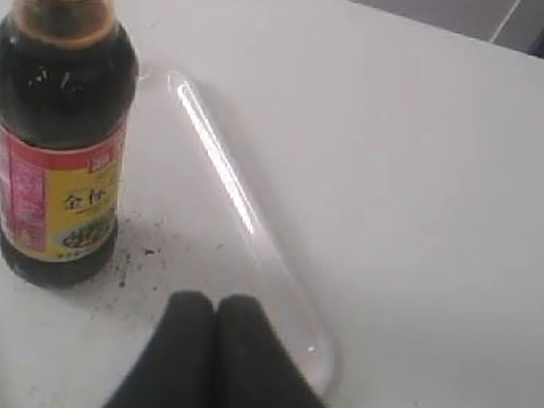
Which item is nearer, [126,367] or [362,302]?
[126,367]

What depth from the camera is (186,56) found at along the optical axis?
575mm

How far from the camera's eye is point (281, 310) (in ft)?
1.53

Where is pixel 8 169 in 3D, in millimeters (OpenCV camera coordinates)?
(-122, -16, 356)

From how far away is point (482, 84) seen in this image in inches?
24.88

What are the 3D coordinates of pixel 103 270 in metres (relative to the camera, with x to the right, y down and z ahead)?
(-0.098, 0.039, 0.455)

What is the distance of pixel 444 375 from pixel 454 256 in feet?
0.28

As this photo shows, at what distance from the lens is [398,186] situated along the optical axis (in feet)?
1.80

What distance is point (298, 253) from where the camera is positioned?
0.50 meters

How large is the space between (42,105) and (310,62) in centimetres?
32.3

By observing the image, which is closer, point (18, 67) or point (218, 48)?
point (18, 67)

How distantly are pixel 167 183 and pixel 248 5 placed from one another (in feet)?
0.65

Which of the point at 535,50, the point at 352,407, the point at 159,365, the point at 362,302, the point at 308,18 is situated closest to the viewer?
the point at 159,365

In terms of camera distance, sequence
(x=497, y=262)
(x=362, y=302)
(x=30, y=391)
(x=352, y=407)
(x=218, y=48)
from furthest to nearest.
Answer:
1. (x=218, y=48)
2. (x=497, y=262)
3. (x=362, y=302)
4. (x=352, y=407)
5. (x=30, y=391)

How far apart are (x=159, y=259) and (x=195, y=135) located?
102mm

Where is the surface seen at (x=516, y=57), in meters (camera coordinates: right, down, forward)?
(0.202, -0.122, 0.661)

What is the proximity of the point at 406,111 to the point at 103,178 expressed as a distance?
11.70 inches

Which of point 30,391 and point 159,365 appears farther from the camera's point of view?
point 30,391

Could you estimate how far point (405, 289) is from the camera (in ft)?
1.64

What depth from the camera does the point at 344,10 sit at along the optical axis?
25.52 inches

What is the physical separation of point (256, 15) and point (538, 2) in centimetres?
66.5

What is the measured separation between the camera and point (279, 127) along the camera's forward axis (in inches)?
21.85

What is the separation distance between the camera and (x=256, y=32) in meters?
0.61
